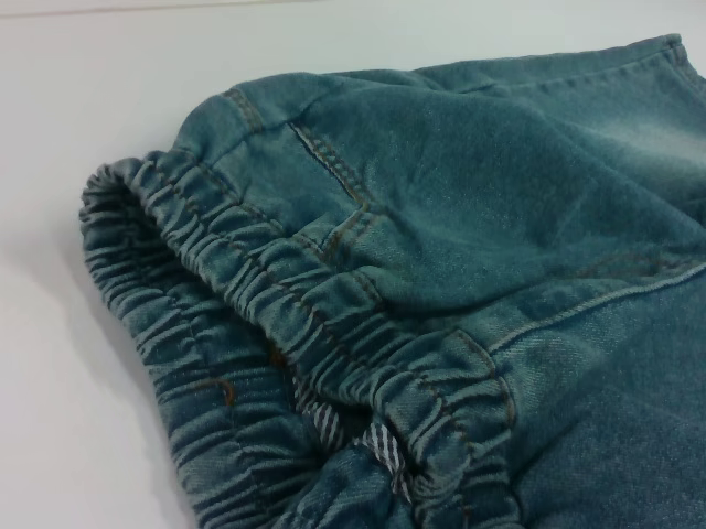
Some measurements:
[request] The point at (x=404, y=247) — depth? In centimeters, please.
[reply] About 25.5 cm.
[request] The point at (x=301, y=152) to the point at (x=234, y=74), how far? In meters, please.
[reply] Around 0.108 m, point to point.
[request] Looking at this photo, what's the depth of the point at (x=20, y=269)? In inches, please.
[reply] It's roughly 9.4 in from the lens.
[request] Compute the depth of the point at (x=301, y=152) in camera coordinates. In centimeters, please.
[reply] It's 28.9 cm away.
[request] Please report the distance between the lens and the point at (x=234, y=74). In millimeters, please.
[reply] 371 mm, roughly.
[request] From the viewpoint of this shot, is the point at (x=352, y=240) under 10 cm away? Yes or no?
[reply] no
